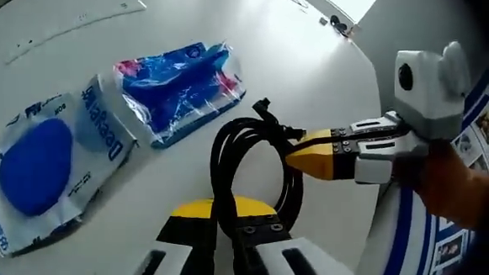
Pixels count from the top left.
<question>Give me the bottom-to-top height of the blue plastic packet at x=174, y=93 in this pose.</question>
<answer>1.5 inches</answer>
